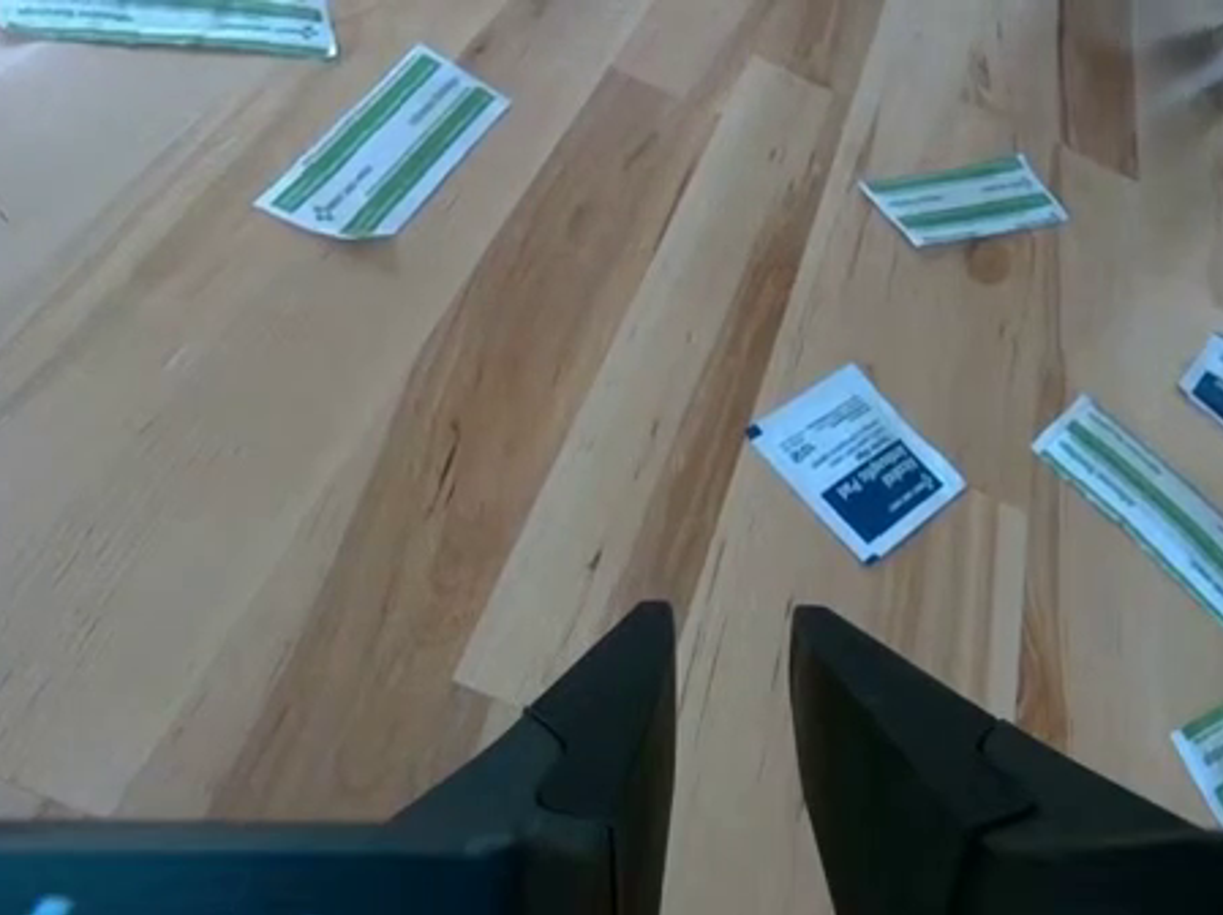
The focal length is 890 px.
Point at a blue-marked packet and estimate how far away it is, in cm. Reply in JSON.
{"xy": [864, 472], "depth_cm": 25.1}
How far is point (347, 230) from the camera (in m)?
0.242
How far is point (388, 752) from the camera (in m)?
0.175
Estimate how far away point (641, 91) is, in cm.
31.3
